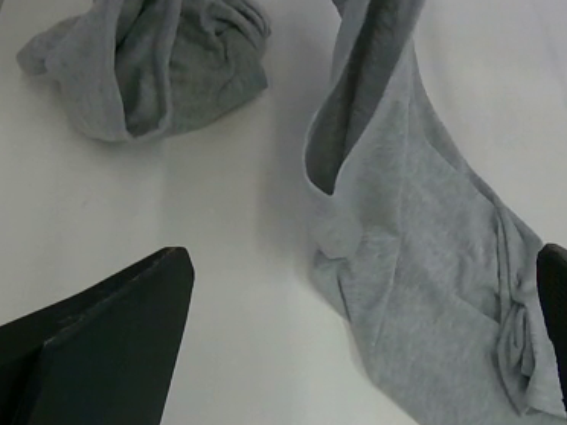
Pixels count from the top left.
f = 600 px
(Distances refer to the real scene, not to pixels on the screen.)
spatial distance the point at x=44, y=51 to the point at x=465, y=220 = 14.1 in
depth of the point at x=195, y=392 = 16.1 in
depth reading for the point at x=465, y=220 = 19.9 in
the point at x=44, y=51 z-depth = 17.8 in
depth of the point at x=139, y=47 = 15.1 in
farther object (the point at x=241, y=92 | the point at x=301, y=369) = the point at x=241, y=92
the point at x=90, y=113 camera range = 16.4 in
